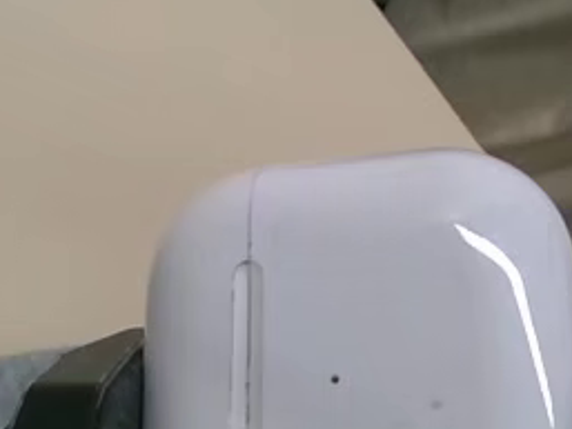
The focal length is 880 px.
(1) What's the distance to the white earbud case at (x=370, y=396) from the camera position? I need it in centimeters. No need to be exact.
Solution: Looks like 8 cm.
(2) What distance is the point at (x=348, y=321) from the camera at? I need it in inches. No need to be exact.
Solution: Looks like 3 in.
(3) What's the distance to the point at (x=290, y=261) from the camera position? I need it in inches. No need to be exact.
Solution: The camera is 3 in from the point at (x=290, y=261).
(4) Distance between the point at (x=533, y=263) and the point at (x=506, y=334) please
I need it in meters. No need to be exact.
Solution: I get 0.01 m.
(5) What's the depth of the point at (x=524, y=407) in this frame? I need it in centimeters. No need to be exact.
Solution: The depth is 8 cm.
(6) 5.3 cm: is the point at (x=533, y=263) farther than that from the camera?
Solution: yes
